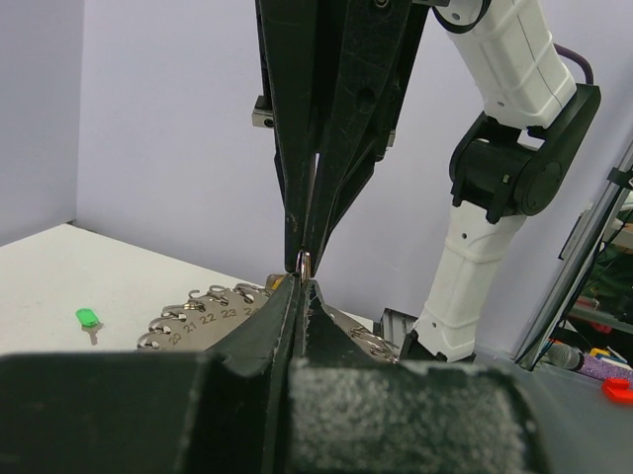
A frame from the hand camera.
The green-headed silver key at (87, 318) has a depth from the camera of 0.582 m.
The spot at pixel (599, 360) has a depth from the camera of 0.818 m.
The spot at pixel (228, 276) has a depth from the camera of 0.820 m.
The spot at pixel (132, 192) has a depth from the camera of 0.853 m.
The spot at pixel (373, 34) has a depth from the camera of 0.140 m.
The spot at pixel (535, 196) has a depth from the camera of 0.375 m.
